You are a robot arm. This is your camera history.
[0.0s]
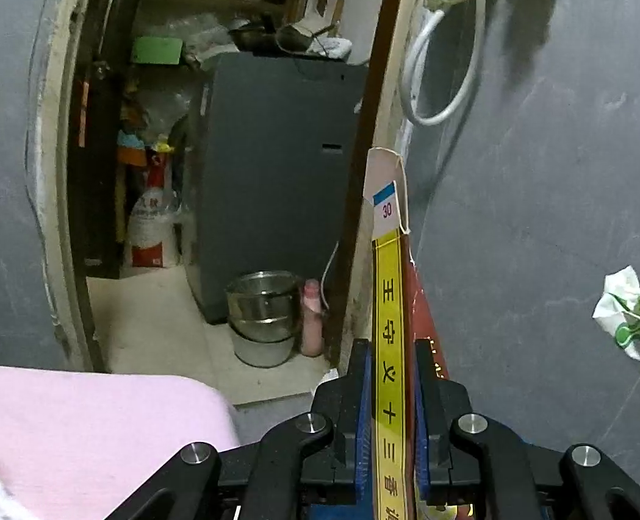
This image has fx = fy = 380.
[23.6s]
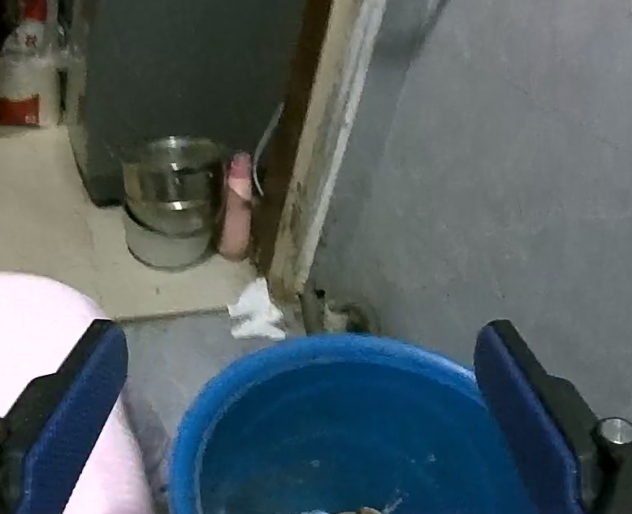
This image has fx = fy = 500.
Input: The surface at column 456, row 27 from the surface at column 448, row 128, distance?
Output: It comes to 16.1 centimeters.
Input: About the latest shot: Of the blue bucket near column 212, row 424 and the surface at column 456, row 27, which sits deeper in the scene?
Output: The surface at column 456, row 27.
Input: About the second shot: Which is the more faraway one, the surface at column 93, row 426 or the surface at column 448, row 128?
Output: My answer is the surface at column 448, row 128.
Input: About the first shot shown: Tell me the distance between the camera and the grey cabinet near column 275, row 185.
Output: Depth: 110.7 centimeters.
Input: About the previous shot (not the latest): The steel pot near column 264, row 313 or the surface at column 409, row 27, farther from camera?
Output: The steel pot near column 264, row 313 is the more distant one.
